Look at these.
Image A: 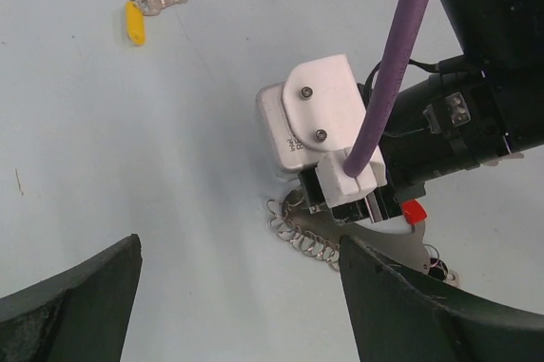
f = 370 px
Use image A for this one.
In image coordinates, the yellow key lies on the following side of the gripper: left.
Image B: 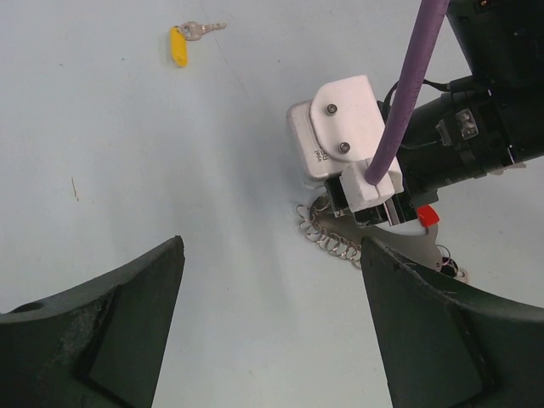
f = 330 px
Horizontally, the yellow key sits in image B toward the left.
